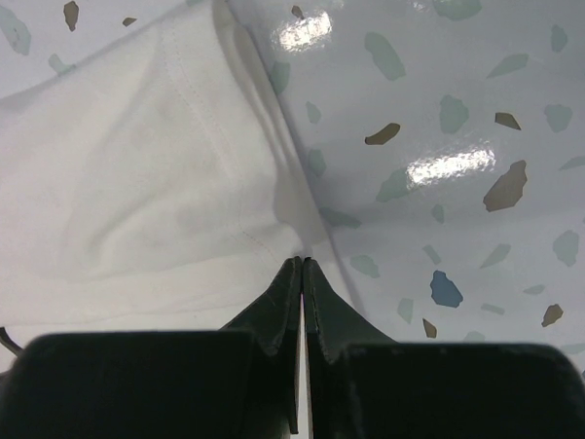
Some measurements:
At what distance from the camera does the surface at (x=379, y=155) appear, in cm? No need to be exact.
Around 15 centimetres.

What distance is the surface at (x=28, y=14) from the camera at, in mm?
Around 152 millimetres.

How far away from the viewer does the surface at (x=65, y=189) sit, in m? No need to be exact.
Around 0.17 metres.

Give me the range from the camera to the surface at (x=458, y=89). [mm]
Around 136 millimetres.

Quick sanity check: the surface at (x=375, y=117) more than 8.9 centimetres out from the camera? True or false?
True.

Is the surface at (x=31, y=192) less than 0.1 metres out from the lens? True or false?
False.

